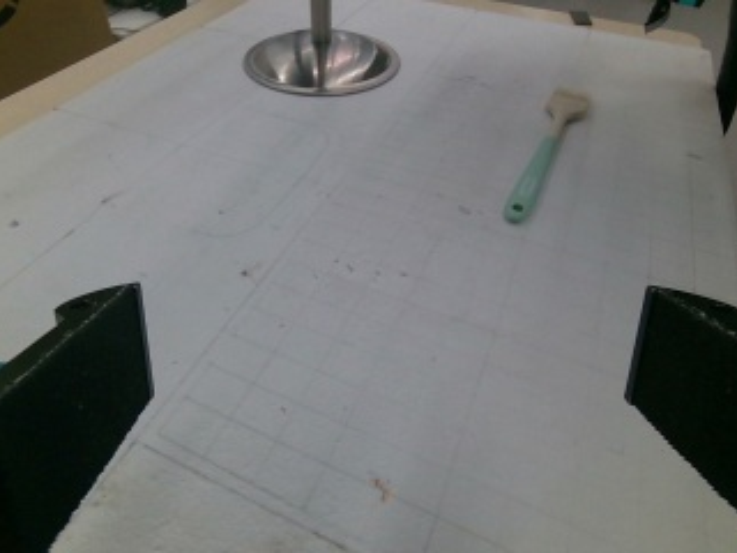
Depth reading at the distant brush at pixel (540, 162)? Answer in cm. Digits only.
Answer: 37.0
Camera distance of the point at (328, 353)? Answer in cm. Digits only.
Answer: 24.4
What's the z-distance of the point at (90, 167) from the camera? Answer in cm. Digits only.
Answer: 34.1
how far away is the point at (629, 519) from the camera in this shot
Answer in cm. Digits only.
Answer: 19.9
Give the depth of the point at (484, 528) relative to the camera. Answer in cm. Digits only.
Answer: 19.3
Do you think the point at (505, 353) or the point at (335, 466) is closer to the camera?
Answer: point at (335, 466)
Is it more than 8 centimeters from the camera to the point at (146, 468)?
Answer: yep
